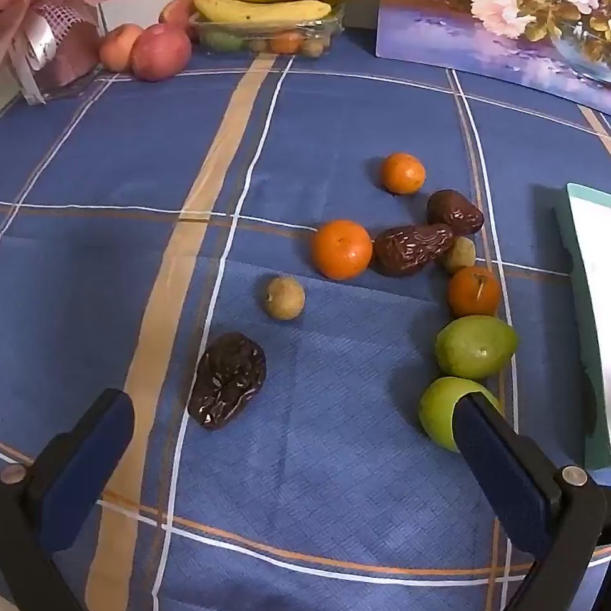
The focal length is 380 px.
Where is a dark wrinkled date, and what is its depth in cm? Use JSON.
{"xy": [232, 363], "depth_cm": 19.8}
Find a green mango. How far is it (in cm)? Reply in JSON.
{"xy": [472, 346], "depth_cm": 19.4}
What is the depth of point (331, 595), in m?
0.152
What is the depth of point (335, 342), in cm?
23.2
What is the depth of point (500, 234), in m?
0.269
